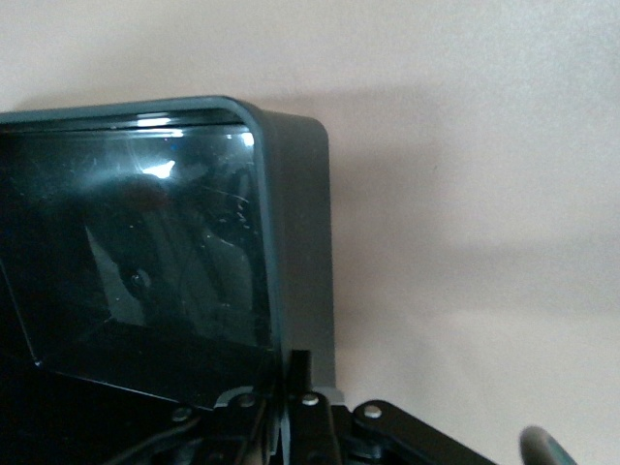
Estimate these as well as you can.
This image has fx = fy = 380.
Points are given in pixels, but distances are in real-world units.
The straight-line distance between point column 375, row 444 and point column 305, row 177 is 3.9 inches.
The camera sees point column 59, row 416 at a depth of 10.0 inches.
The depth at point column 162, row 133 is 8.5 inches.
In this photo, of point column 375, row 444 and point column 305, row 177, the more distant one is point column 305, row 177.
